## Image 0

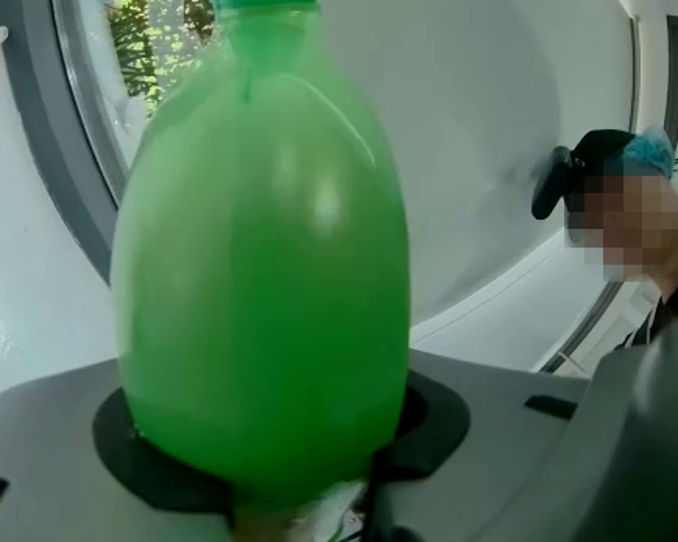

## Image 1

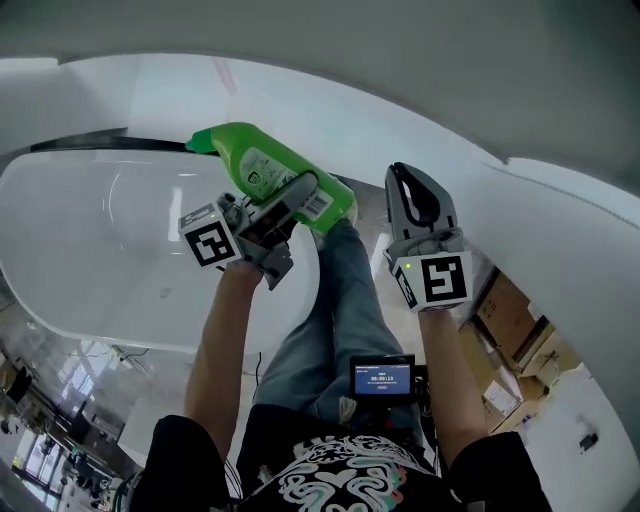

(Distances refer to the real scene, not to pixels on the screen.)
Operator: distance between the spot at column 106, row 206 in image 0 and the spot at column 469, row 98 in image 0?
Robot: Just about 0.59 meters.
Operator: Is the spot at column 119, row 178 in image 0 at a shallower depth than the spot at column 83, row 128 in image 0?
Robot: Nope
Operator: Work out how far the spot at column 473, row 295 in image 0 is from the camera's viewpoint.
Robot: Looks like 0.50 meters.
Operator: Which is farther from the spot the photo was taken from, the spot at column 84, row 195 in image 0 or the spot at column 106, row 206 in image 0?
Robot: The spot at column 106, row 206 in image 0 is further away.
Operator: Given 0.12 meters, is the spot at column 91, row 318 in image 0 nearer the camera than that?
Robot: Nope
